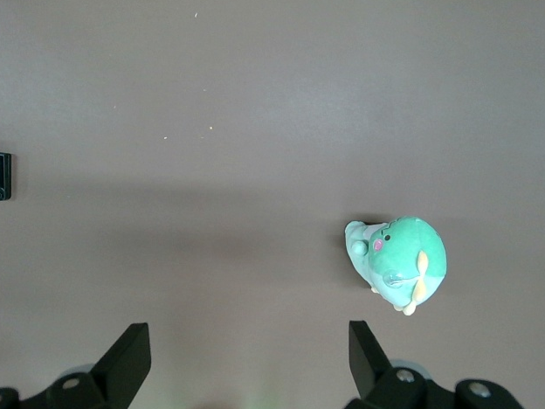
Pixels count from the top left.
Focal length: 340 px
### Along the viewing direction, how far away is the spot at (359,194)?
23.3 inches

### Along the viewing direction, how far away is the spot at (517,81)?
21.9 inches

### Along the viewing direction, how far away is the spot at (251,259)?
24.2 inches

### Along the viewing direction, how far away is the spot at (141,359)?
5.7 inches

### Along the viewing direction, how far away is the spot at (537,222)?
23.5 inches

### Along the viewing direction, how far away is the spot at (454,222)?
23.6 inches

